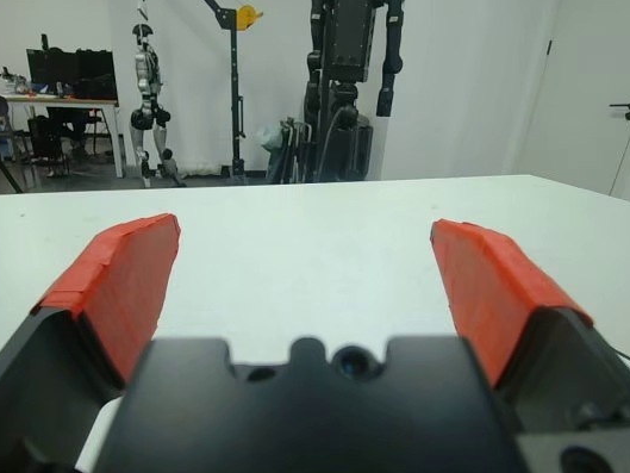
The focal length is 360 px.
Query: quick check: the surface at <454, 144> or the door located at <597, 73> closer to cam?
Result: The door located at <597, 73>
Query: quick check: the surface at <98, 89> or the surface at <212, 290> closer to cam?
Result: The surface at <212, 290>
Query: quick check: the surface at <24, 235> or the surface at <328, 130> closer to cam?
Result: The surface at <24, 235>
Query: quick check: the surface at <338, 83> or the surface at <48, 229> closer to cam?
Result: The surface at <48, 229>
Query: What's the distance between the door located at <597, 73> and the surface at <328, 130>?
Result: 179 cm
